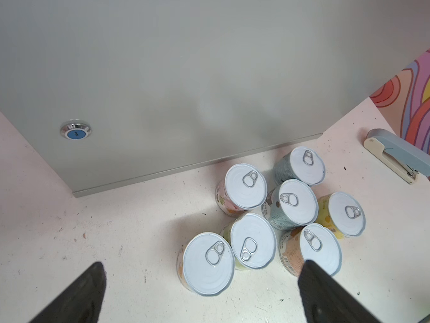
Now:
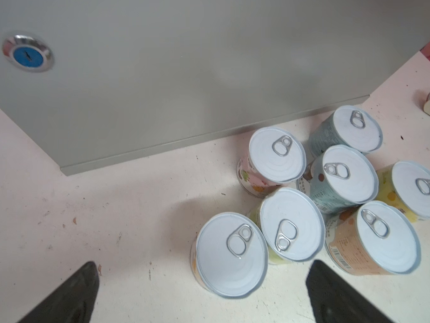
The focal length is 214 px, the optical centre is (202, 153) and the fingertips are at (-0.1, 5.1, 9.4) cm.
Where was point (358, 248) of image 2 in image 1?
[300, 259]
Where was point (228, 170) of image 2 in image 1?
[208, 194]
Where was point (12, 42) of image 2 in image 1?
[68, 128]
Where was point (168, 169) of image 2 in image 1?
[160, 192]
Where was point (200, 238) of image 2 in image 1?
[186, 251]
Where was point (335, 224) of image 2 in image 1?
[287, 239]
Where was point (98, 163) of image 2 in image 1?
[103, 188]
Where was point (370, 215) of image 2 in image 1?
[309, 234]
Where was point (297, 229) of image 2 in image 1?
[257, 244]
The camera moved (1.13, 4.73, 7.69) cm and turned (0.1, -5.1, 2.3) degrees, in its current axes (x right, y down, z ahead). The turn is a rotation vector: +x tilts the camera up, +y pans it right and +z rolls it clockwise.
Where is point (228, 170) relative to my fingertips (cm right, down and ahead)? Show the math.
Same point in image 1: (208, 194)
Lens distortion: small, but non-square pixels can throw off triangulation
Depth ≈ 31.8 cm
Right of the camera = (x − centre x) × depth / focal length = (228 − 202) × 31.8 / 214 = 3.9 cm
Down from the camera = (y − centre y) × depth / focal length = (170 − 153) × 31.8 / 214 = 2.5 cm
Offset = (right, down, depth) − fingertips = (3.9, 2.5, 31.8) − (-0.1, 5.1, 9.4) = (4.0, -2.6, 22.4) cm
Would the fingertips close on that exact spot? no
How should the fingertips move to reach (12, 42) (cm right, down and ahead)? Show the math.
Same point in image 1: (68, 128)
Lens distortion: small
Corrected for the turn = (68, 128) rotated by (-0.1, 5.1, -2.3) degrees = (92, 134)
Parallax in y = 134 − 42 = 92 px
Pixels from centre = 134 − 153 = -19 px
Depth = (focal length × move down − pixels from centre × move ahead) / parallax = (214 × 4.73 − (-19) × 7.69) / 92 = (1012.22 − (-146.11)) / 92 = 1158.33 / 92 = 12.6 cm
Right of the camera ≈ -11.2 cm
Down from the camera ≈ -6.1 cm
Offset = (right, down, depth) − fingertips = (-11.2, -6.1, 12.6) − (-0.1, 5.1, 9.4) = (-11.1, -11.2, 3.2) cm
Would the fingertips close on that exact spot? no
